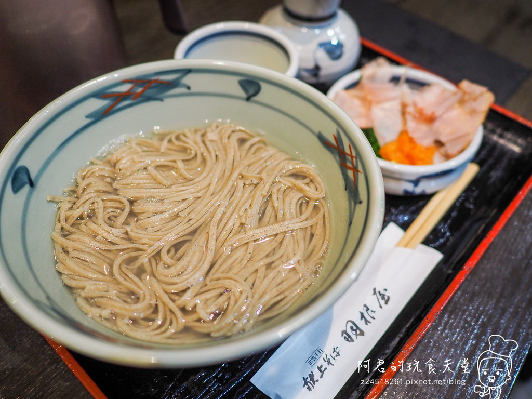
From where the picture was taken, the soba noodle is about 29cm away.
The depth of the wooden chopsticks is 34cm.
The soba noodle at [191, 235] and the small side bowl at [417, 173] sit about 14cm from each other.
From the lens, the small side bowl at [417, 173] is about 33cm away.
The vector from the wooden chopsticks at [437, 208] to the spot at pixel [28, 32] has a length of 25cm.
